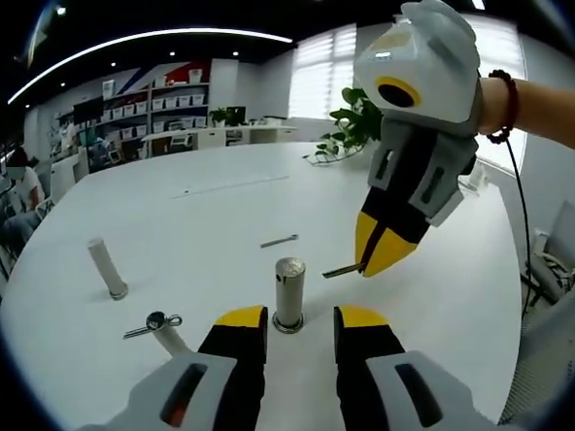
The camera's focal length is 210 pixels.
Of the surface at (346, 253) and the surface at (261, 286), the one in front from the camera's view is the surface at (261, 286).
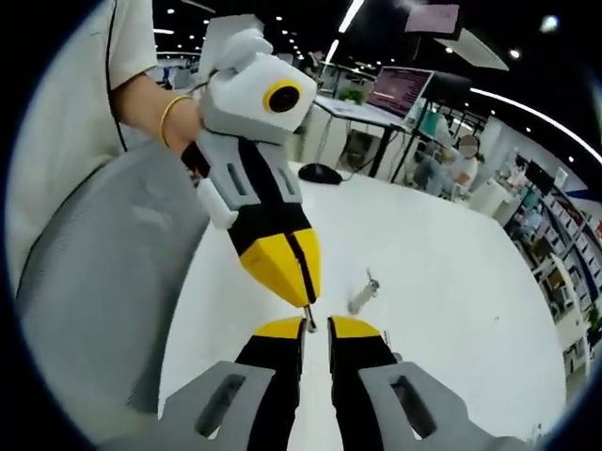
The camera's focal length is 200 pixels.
Of the surface at (322, 204) and the surface at (293, 81), the one in front from the camera's view is the surface at (293, 81).
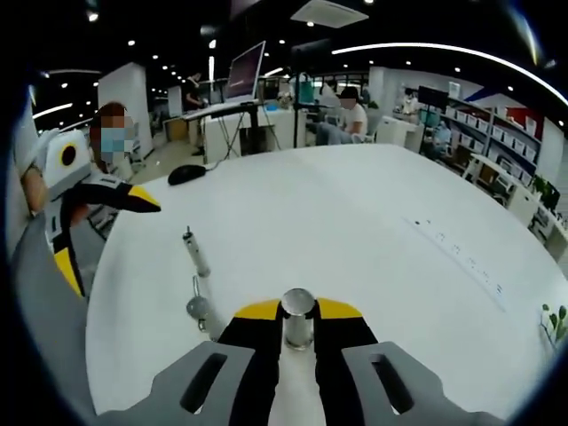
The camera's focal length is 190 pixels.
Of the surface at (338, 238) and the surface at (135, 170), the one in front from the camera's view is the surface at (338, 238).
